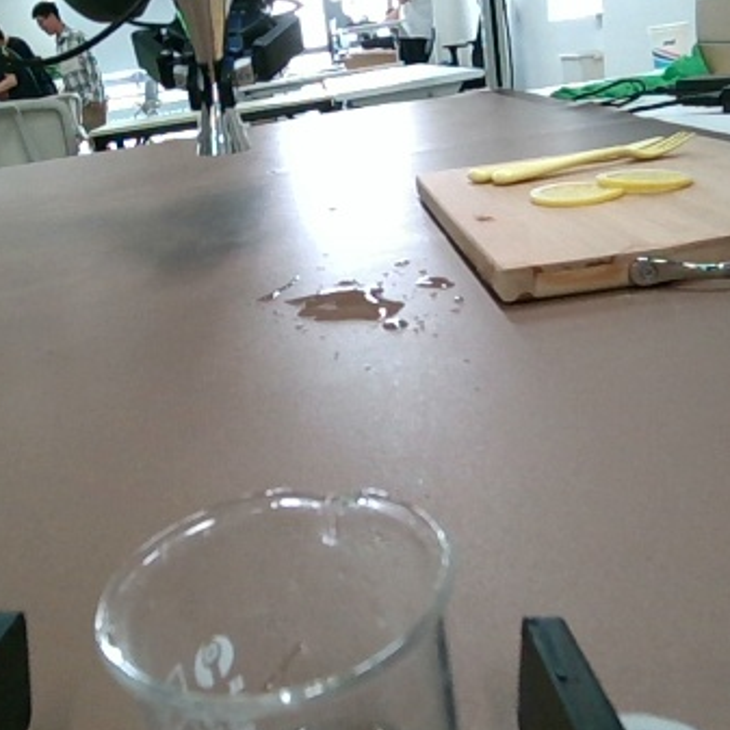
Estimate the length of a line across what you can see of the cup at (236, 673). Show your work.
Real size ≈ 6.7 cm
Opposite edges: (120, 681), (447, 661)
Size in pixels = √((447 − 120)² + (681 − 661)²) = 328 px
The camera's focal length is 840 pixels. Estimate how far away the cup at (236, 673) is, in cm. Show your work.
Depth = focal length × real size ÷ size in pixels = 840 × 6.7 ÷ 328 = 17.2 cm
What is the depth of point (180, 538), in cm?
18.6
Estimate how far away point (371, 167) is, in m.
0.920
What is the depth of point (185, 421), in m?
0.323
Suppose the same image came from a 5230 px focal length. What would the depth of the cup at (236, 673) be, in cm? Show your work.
Depth = focal length × real size ÷ size in pixels = 5230 × 6.7 ÷ 328 = 106.8 cm
